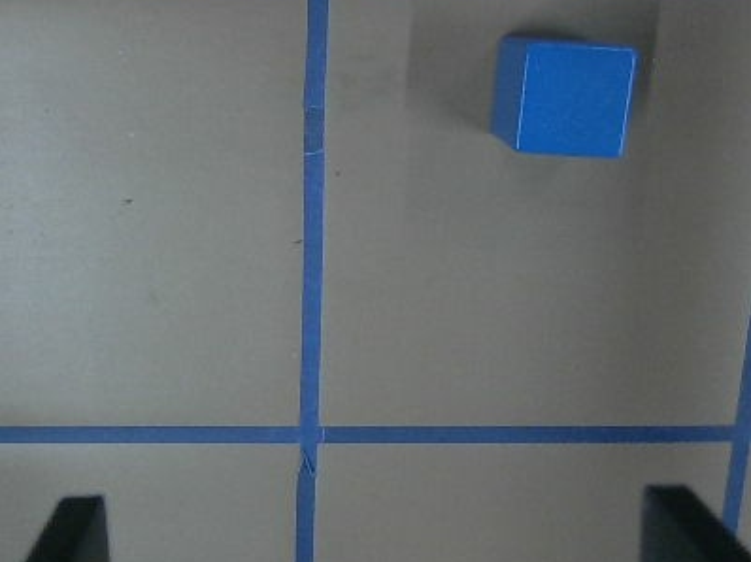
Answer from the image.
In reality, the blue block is 7 cm wide.
